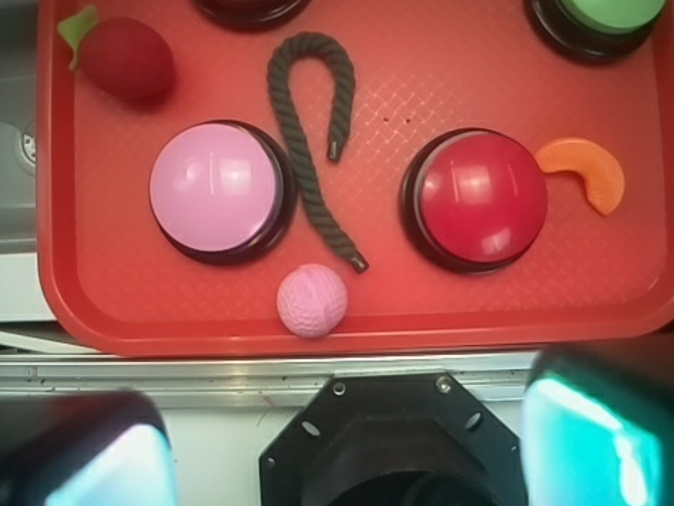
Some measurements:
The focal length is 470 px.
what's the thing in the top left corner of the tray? It's a red, rounded toy with a green top, like a strawberry.
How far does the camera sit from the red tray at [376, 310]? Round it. 0.28m
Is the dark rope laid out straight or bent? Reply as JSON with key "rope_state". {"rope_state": "bent"}
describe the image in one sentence A top-down view of a red tray holding several round push buttons, a dark rope, a pink ball and a couple of toy food pieces, with parts of the gripper along the bottom edge.
